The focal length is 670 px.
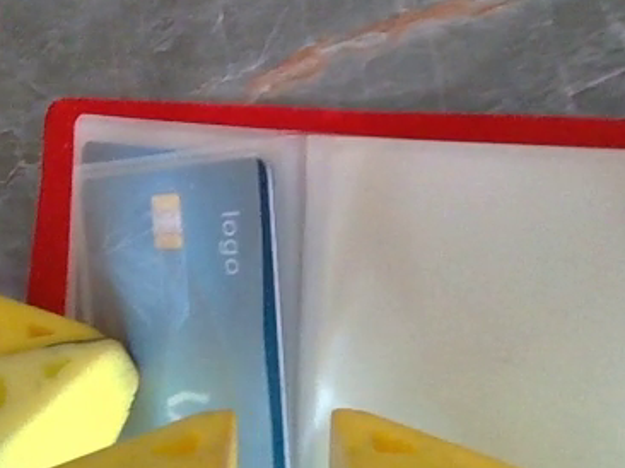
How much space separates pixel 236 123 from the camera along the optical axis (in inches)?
5.14

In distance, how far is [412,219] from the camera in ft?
0.36

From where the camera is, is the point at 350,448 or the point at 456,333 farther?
the point at 456,333

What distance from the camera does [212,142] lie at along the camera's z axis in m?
0.13

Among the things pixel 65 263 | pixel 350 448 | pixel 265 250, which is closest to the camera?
pixel 350 448

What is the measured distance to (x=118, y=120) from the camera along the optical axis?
148 millimetres

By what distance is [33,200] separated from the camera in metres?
0.17

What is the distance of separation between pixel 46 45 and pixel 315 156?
8.7 centimetres

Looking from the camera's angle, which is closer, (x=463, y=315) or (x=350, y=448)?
(x=350, y=448)

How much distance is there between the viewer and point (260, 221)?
12.3cm

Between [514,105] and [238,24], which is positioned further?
[238,24]

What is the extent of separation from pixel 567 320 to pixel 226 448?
5.2cm

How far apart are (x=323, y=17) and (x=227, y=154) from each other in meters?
0.03

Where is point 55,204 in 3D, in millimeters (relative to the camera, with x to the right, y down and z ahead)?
(-63, -7, 162)

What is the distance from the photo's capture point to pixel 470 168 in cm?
10.6

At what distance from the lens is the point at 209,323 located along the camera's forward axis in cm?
12.9

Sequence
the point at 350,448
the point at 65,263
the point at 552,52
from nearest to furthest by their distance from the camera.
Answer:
the point at 350,448
the point at 552,52
the point at 65,263

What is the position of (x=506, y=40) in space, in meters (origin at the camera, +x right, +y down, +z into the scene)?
(0.030, -0.031, 0.105)

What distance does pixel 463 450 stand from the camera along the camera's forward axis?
0.08 meters

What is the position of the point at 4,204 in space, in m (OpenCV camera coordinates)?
(-0.083, -0.008, 0.176)

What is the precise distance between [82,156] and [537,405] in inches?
4.35

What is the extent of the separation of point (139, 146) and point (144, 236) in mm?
20

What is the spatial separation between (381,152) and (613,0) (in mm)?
42
